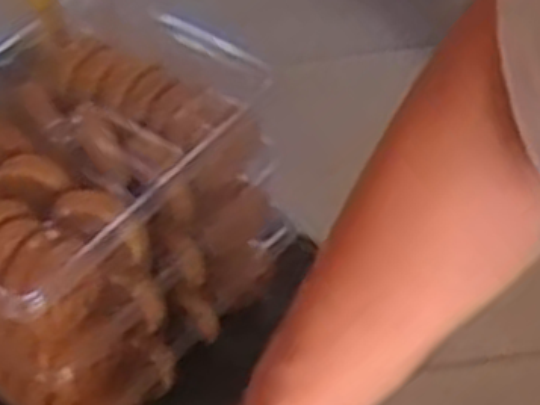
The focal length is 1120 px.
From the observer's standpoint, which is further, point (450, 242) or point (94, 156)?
point (94, 156)

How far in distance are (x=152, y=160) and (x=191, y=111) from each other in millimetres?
69

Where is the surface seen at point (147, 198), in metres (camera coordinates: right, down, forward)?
(-0.118, -0.004, 1.081)

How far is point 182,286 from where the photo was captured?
128.0cm

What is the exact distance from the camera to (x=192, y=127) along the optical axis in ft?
3.976

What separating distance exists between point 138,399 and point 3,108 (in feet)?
1.169

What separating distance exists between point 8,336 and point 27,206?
0.156 m

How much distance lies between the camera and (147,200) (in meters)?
1.083

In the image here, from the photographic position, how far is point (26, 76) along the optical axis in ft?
4.110

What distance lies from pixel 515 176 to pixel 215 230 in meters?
0.868

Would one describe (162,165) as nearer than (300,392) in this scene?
No

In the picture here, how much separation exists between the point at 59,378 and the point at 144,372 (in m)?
0.137

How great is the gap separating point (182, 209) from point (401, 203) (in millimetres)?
796

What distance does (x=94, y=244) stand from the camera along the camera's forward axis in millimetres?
1056

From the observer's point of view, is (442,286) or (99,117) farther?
(99,117)

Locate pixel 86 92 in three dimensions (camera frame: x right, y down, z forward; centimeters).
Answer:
(-20.5, -12.3, 125.7)

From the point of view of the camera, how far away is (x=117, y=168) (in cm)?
119.4

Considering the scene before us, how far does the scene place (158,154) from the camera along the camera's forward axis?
1212 millimetres

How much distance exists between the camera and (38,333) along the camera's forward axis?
3.695 ft

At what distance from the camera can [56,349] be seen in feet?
3.740

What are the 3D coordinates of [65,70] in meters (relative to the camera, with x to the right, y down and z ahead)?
(-0.231, -0.150, 1.272)
